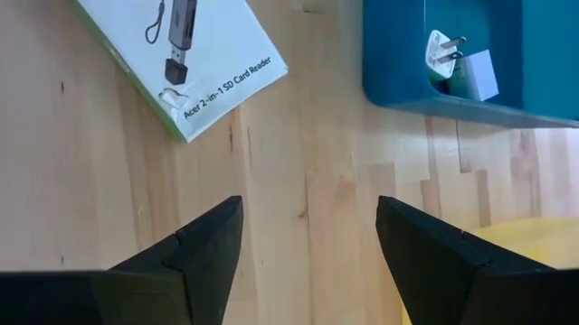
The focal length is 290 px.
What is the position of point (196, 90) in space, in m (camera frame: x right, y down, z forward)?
(-0.054, -0.043, 0.174)

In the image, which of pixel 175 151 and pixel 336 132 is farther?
pixel 336 132

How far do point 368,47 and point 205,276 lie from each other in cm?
22.3

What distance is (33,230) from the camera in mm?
149

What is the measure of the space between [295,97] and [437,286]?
16.7 centimetres

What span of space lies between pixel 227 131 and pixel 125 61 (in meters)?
0.07

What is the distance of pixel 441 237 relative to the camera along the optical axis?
0.07 meters

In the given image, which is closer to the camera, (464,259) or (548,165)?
(464,259)

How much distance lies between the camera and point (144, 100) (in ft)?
0.57

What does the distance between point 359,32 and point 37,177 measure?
24.0 cm

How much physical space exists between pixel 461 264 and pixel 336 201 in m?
0.17

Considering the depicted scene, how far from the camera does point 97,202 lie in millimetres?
162

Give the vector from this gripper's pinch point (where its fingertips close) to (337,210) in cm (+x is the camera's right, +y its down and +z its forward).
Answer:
(2.8, 1.9, 11.9)

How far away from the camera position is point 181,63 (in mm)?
170

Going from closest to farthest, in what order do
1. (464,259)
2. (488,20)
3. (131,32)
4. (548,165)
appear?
(464,259)
(131,32)
(488,20)
(548,165)

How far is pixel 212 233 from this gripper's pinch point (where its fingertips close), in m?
0.05

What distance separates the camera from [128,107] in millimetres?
170

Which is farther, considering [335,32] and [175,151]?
[335,32]

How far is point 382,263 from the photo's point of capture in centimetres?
24.6

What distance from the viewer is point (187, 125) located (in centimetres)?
17.2

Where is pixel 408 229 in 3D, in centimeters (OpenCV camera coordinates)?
(3.4, 1.9, 8.4)

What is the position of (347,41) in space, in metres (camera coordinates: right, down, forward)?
(0.048, -0.098, 0.236)

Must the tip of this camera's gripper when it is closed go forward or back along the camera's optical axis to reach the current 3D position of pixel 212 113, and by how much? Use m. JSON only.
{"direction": "forward", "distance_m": 0.069}

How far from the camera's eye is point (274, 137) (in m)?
0.21

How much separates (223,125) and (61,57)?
0.09m

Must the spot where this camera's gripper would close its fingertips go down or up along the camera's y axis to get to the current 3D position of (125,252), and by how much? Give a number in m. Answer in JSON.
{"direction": "down", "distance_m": 0.033}

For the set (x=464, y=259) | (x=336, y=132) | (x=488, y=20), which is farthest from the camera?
(x=488, y=20)
